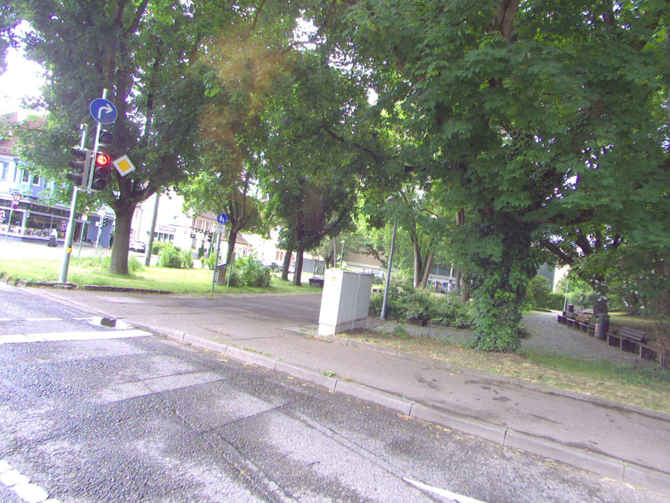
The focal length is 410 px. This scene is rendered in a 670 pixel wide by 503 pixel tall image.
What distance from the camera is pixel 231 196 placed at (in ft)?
99.7

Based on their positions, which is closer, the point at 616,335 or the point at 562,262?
the point at 616,335

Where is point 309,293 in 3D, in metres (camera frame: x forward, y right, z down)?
(23.55, -1.41, 2.28)

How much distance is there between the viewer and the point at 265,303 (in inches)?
578

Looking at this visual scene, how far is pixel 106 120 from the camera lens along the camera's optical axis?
35.8 feet

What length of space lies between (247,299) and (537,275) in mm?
10379

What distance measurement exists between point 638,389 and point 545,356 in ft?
9.78

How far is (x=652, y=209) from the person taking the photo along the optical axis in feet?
21.6

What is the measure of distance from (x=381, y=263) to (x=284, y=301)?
2196 inches

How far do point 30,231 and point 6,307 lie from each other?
37820 mm

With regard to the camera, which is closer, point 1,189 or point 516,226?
point 516,226

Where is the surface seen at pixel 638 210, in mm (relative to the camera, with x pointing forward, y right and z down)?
(5916, 4548, -595)

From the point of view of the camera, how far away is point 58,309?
823cm

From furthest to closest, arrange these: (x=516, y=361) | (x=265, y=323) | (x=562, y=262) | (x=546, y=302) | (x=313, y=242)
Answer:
(x=546, y=302) → (x=562, y=262) → (x=313, y=242) → (x=265, y=323) → (x=516, y=361)

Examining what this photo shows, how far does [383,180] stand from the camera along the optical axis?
11.3m

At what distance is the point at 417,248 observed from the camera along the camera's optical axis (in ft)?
137

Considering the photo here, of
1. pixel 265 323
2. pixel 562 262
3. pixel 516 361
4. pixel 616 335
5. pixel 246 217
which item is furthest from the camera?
pixel 246 217

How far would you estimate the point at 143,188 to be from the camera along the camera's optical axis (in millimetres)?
15611

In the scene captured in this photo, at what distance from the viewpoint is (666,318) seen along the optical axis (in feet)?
24.5

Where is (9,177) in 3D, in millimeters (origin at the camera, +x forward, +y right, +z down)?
(38894, -28831, -6307)

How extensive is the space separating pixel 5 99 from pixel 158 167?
5.15m

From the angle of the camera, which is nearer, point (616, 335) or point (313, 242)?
point (616, 335)

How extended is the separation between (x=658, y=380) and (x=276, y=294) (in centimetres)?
1513
